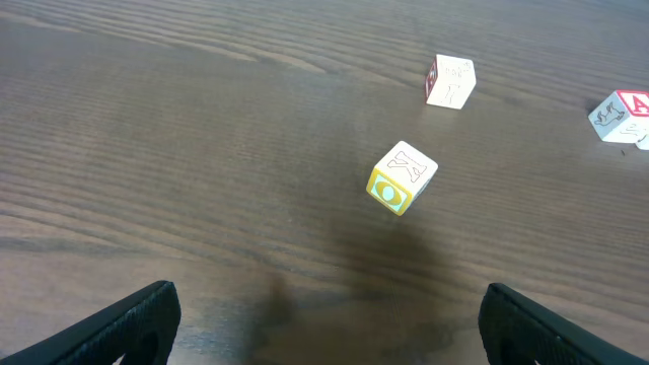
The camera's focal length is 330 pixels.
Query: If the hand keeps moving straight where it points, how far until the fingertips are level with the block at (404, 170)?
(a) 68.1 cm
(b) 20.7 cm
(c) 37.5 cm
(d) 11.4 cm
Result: d
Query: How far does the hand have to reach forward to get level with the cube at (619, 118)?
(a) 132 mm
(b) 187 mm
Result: b
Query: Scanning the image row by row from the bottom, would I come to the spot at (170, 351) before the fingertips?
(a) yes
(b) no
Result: a
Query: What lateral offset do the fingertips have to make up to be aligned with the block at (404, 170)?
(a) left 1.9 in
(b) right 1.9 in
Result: b
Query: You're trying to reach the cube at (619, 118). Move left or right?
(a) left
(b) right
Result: b
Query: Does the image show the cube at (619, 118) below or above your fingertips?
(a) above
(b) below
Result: a
